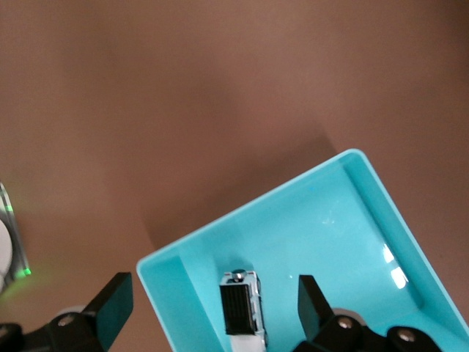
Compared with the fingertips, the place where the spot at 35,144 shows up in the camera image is higher.
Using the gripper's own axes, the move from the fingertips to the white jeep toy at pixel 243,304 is 2 cm to the right, 14 cm down and 20 cm forward.
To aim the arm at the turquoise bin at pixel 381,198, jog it 17 cm to the right and 2 cm up.
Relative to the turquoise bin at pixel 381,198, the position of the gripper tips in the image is lower.
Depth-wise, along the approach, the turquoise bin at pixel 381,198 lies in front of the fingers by 15 cm.
